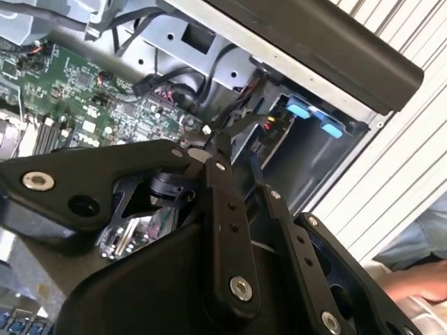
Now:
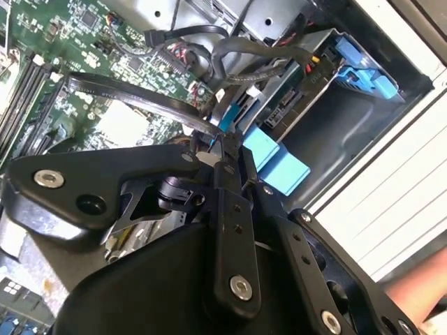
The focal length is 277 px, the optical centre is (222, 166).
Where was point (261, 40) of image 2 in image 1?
[231, 89]
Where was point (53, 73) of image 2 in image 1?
[63, 130]
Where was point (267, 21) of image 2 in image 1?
[233, 73]
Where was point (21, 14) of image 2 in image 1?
[27, 84]
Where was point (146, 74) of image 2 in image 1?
[140, 115]
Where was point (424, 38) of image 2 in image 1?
[354, 96]
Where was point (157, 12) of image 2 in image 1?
[140, 61]
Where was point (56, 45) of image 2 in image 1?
[61, 104]
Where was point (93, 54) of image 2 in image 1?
[93, 106]
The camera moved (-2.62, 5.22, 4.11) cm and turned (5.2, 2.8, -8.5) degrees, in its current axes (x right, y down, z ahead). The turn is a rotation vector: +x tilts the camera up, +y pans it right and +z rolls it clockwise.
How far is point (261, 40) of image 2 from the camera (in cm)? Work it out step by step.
Same point in image 1: (231, 89)
Lens distortion: small
With the camera's turn undone = (231, 89) rotated by (-5.2, -2.8, 8.5) degrees = (227, 117)
Disparity in y = 117 - 40 = 77 px
Pixels from centre = 117 - 166 = -49 px
Depth = (focal length * move down - pixels from centre * move ahead) / disparity = (277 * 5.22 - (-49) * 4.11) / 77 = (1445.94 - (-201.39)) / 77 = 1647.33 / 77 = 21.4 cm
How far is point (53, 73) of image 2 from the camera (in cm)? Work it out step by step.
Same point in image 1: (63, 130)
Lens distortion: small
With the camera's turn undone = (63, 130) rotated by (-5.2, -2.8, 8.5) degrees = (52, 130)
Disparity in y = 130 - 73 = 57 px
Pixels from centre = 130 - 166 = -36 px
Depth = (focal length * move down - pixels from centre * move ahead) / disparity = (277 * 5.22 - (-36) * 4.11) / 57 = (1445.94 - (-147.96)) / 57 = 1593.9 / 57 = 28.0 cm
